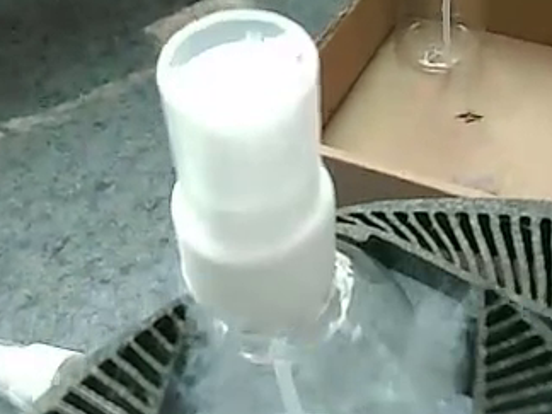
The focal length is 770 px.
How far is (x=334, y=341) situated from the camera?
125mm

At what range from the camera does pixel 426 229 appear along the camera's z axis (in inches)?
5.60

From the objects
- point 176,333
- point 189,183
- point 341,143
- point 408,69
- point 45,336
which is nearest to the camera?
point 189,183

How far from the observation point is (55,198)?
32.7 cm

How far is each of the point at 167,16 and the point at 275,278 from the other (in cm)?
33.2

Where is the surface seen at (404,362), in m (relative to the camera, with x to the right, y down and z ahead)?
(0.022, 0.026, 0.131)

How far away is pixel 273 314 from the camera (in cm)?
11.3

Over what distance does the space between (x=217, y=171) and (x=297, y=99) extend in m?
0.013

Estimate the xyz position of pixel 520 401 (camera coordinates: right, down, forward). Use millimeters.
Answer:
(29, 23, 94)

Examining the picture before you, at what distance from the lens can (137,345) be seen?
11.9cm

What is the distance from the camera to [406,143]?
333 millimetres

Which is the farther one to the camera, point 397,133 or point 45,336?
point 397,133

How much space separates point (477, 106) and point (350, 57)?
0.061 metres

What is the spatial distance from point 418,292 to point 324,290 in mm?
30

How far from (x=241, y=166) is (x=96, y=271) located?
223 mm

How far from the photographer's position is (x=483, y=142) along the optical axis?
0.330 m

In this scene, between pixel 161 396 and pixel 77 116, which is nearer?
pixel 161 396

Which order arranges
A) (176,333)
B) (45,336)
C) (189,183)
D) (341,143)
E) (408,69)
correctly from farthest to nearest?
(408,69)
(341,143)
(45,336)
(176,333)
(189,183)

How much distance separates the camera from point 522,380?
9.6 cm

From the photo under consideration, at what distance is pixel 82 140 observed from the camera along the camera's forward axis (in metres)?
0.351

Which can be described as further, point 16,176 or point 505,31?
point 505,31

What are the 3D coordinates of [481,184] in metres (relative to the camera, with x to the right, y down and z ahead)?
(0.083, -0.009, 0.314)

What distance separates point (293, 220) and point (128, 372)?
1.38 inches
